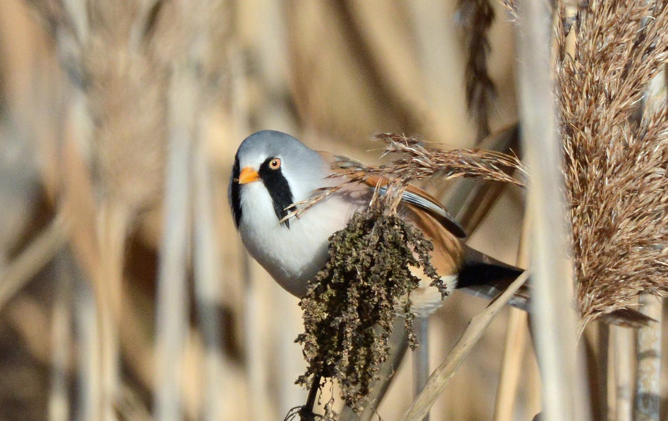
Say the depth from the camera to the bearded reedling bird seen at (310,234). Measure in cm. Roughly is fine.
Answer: Roughly 30 centimetres.
